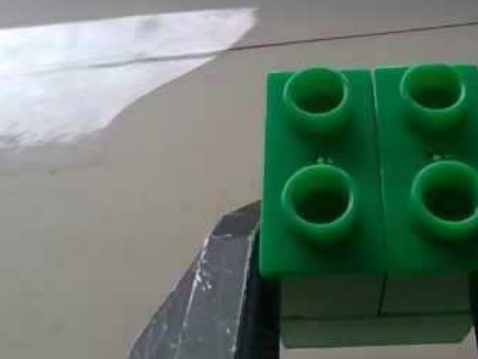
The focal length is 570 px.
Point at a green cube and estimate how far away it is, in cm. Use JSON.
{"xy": [323, 237], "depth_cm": 6.9}
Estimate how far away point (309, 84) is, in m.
0.082
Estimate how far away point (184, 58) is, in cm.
16.5
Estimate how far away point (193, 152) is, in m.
0.147
